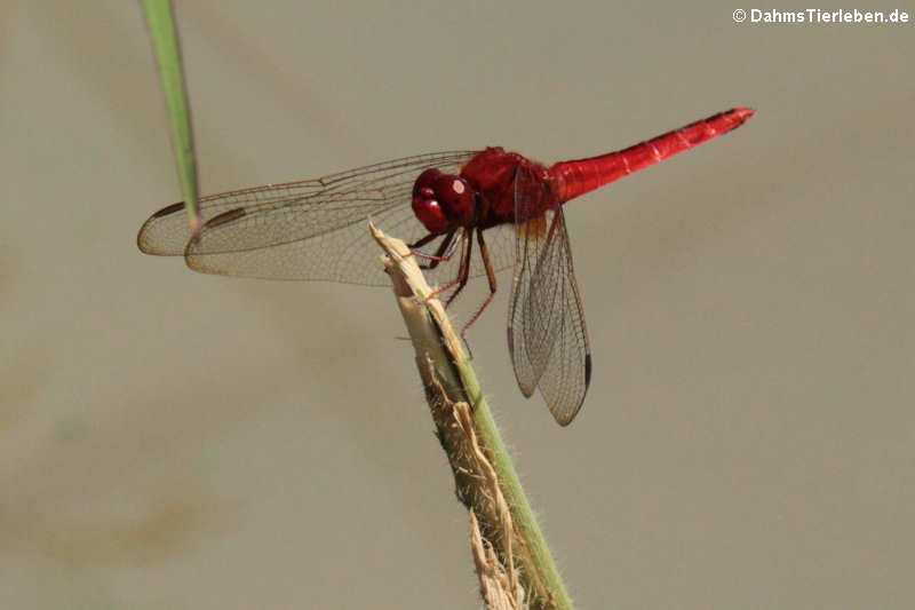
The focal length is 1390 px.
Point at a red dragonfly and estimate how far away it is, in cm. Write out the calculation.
Location: (439, 227)
Edge pixels: (142, 227), (737, 126)
Apparent size = sqrt((737 - 142)^2 + (227 - 126)^2) = 604 px
True size: about 3.9 cm
Distance from the camera = focal length * true size / apparent size = 1390 * 3.9 / 604 = 9.0 cm
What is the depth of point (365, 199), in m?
0.094
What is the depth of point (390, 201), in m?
0.094
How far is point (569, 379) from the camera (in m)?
0.085
